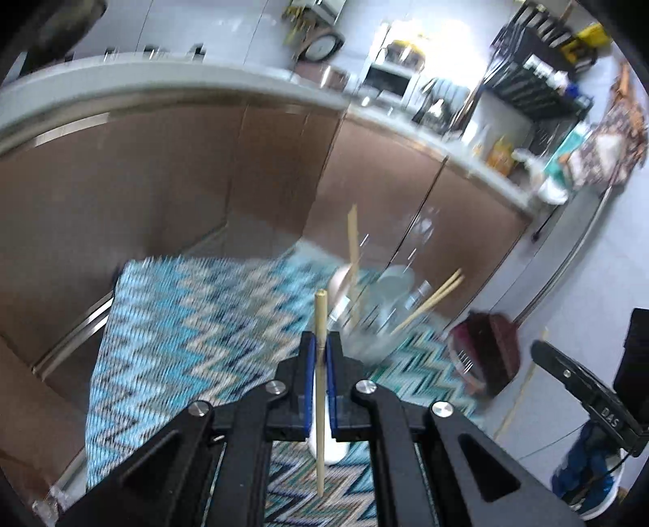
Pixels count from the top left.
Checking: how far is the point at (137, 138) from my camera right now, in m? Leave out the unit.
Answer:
0.243
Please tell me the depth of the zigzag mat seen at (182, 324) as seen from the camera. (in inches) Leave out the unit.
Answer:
12.4
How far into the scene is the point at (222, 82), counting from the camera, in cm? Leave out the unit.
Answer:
30.7
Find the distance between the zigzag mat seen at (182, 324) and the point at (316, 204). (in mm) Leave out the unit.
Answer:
919
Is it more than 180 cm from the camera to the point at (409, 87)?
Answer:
Nope.
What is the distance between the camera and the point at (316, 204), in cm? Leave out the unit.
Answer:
112.8
